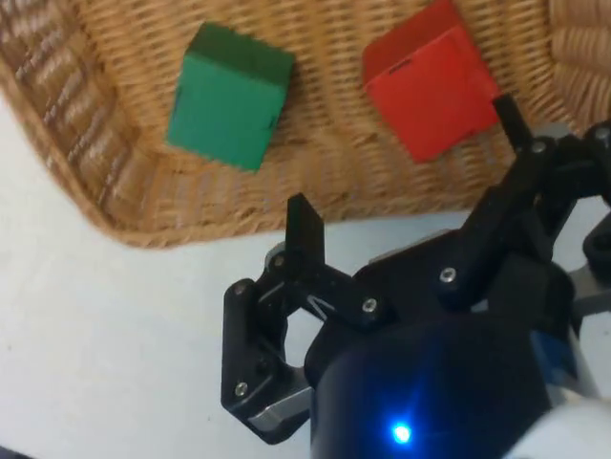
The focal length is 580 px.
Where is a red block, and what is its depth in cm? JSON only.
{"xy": [431, 86], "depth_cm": 26.3}
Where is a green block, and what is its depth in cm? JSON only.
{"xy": [234, 78], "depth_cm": 26.8}
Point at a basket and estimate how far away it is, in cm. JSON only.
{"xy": [90, 67], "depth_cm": 32.0}
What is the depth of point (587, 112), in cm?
28.1
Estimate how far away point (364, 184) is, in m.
0.32
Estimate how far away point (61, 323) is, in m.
0.48
